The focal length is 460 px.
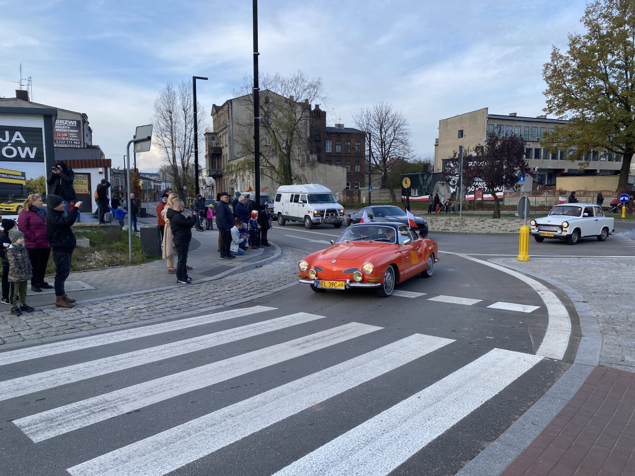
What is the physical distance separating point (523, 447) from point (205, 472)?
224 cm

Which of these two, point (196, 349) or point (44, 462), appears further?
point (196, 349)

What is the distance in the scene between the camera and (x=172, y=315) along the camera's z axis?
7531 mm

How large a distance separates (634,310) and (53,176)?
11481 millimetres

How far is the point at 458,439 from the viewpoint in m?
3.46

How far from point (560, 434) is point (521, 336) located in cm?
273

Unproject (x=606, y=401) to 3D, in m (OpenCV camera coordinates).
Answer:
(2.54, 1.44, 4.07)

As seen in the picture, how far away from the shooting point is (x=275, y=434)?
11.6ft

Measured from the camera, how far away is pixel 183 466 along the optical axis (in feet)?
10.3

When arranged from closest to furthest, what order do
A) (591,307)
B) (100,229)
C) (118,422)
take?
(118,422) < (591,307) < (100,229)

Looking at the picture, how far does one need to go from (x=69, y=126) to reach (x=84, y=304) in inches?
1925

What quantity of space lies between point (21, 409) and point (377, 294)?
6044 mm

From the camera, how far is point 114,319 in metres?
7.16

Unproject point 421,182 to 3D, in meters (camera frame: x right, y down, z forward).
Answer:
(12.30, -6.57, 54.75)

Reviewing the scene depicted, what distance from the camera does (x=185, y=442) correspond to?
3.45 m

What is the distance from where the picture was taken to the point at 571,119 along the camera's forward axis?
3775 cm

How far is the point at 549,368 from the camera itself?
4902mm

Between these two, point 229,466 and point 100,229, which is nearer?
point 229,466

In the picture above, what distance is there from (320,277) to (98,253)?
7.23 metres

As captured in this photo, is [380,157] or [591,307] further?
[380,157]

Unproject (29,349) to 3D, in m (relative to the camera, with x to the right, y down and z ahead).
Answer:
(-3.58, 1.38, 5.75)

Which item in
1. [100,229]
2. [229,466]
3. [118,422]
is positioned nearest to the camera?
[229,466]

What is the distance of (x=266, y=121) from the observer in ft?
151
